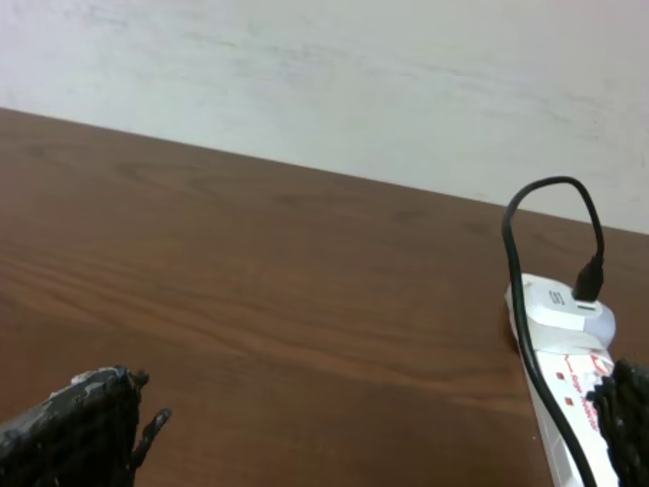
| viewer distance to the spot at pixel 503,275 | 17.2 inches |
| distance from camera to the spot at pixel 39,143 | 23.8 inches |
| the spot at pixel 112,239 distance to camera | 17.2 inches |
